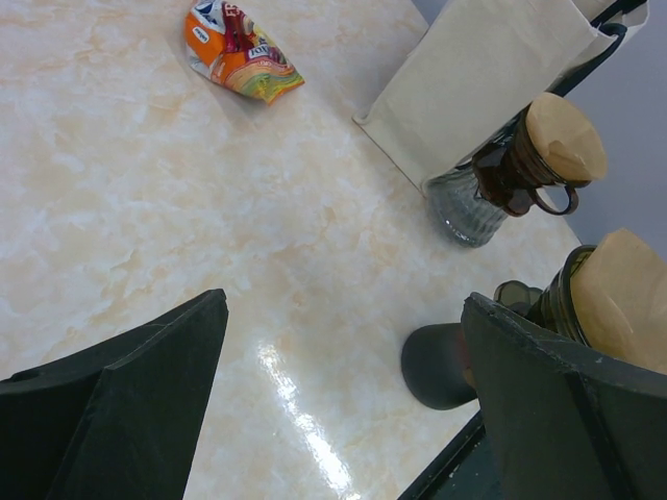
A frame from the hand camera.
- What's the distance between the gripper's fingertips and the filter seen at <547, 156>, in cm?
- I'd put it at 33.1 cm.
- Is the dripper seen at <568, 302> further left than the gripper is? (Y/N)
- N
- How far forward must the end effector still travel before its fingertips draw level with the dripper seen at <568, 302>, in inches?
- Estimated 2.5 in.
